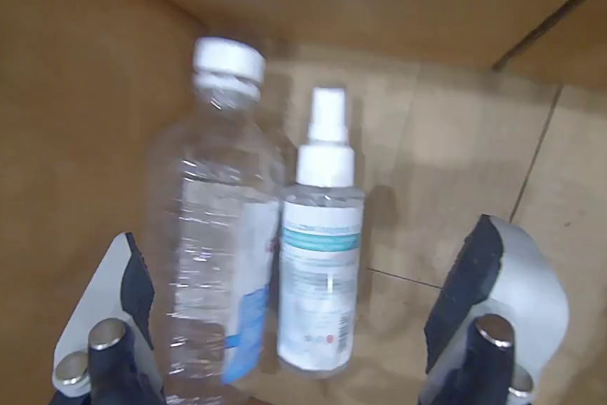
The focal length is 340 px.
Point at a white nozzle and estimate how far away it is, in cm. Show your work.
Location: (328, 154)
Opposite edges: (325, 88), (325, 187)
Apparent span = 187 - 88 = 99 px
Real span ≈ 4.3 cm
Distance = focal length · real span / apparent span = 340 · 4.3 / 99 = 14.8 cm
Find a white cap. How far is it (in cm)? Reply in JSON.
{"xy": [229, 61], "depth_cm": 14.5}
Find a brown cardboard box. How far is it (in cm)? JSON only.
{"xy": [604, 201], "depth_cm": 14.9}
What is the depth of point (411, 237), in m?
0.179
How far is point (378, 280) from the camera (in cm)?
18.8
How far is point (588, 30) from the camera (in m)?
0.091
